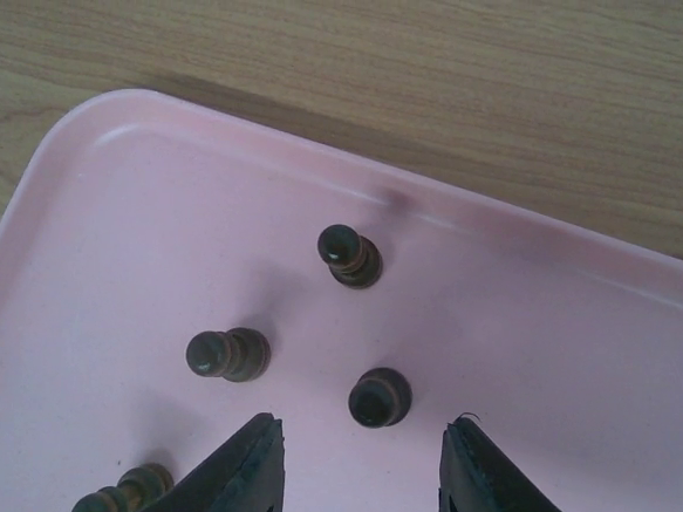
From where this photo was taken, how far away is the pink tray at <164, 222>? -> Approx. 0.151 meters.
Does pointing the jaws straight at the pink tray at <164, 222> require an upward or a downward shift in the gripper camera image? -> Up.
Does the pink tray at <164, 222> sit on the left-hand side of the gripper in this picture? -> Yes.
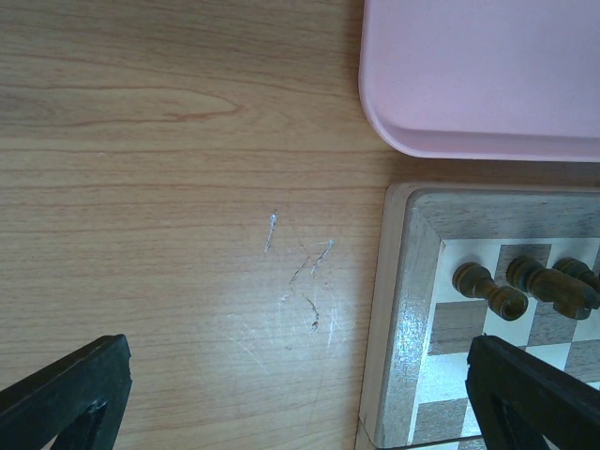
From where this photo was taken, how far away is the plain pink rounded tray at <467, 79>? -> Approx. 0.174 meters.
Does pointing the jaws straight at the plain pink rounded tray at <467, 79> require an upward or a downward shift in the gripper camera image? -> Up.
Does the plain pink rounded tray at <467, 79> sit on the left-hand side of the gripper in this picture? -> No.
